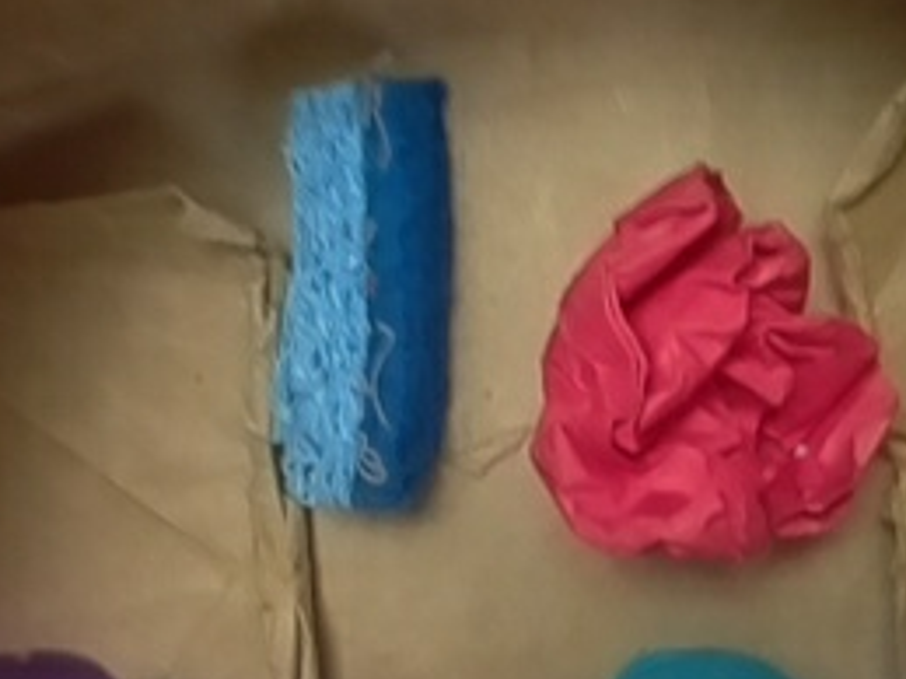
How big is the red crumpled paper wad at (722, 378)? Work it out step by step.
Actual span ≈ 5.2 cm
Endpoints: (589, 545), (810, 269)
Span in pixels = √((810 − 589)² + (545 − 269)²) = 354 px
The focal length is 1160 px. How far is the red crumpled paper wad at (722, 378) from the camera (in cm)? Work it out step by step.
Distance from the camera = focal length × actual span / span in pixels = 1160 × 5.2 / 354 = 17.0 cm
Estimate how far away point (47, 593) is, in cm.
20.6
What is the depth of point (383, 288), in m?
0.181
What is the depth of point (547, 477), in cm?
16.3
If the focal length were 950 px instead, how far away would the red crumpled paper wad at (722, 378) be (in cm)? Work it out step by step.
Distance from the camera = focal length × actual span / span in pixels = 950 × 5.2 / 354 = 14.0 cm
